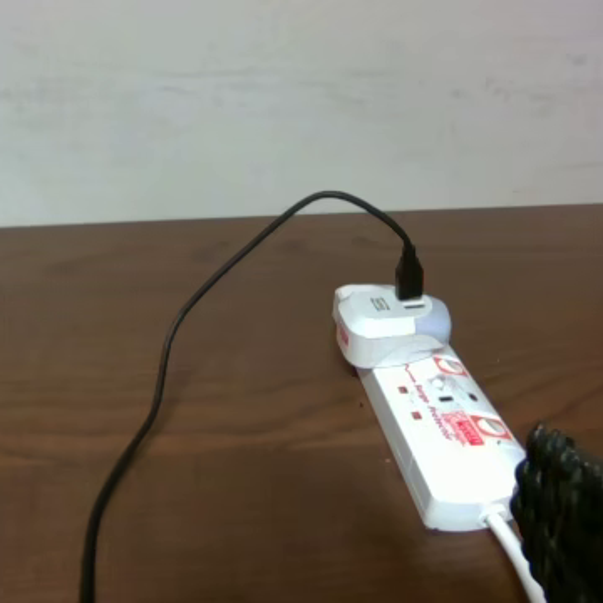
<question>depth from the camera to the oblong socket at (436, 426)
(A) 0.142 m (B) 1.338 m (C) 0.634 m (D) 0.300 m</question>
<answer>(D)</answer>
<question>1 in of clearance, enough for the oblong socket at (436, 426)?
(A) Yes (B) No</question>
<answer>(B)</answer>
